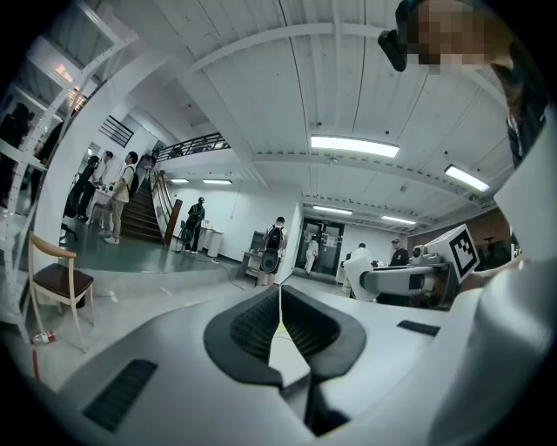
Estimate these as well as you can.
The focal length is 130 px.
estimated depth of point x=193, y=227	303 centimetres.
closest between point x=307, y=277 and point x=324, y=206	Point x=324, y=206.
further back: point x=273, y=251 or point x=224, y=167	Point x=224, y=167.
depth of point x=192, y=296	159 centimetres.
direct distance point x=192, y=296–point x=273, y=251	161 centimetres.
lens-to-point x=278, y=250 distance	257 centimetres.
